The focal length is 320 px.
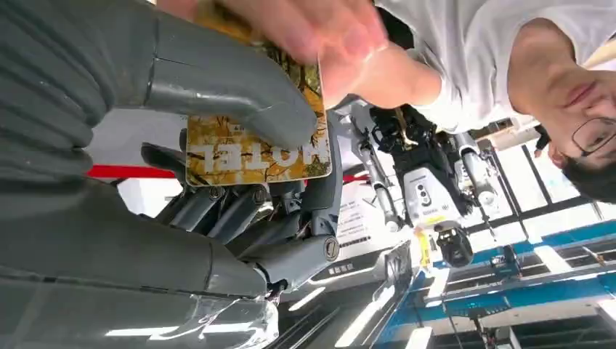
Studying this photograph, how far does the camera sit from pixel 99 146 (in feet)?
9.958

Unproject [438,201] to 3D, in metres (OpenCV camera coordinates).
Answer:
(0.798, 0.147, 1.921)

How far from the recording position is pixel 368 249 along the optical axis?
10029 millimetres

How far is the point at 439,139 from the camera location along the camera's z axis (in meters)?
2.058

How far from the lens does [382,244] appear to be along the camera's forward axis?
32.365 ft

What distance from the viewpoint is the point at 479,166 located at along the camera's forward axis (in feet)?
6.141

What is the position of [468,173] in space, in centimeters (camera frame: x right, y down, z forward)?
(97.7, -2.2, 191.0)

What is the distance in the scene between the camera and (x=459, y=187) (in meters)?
1.979

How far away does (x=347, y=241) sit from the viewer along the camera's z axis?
10218 mm

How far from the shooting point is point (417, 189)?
6.479 ft

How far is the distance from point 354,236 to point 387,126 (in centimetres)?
830.1

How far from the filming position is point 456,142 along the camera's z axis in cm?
193.4

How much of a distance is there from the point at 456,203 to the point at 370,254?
8534 mm

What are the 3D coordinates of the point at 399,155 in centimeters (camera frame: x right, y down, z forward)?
(60.3, -14.5, 208.0)
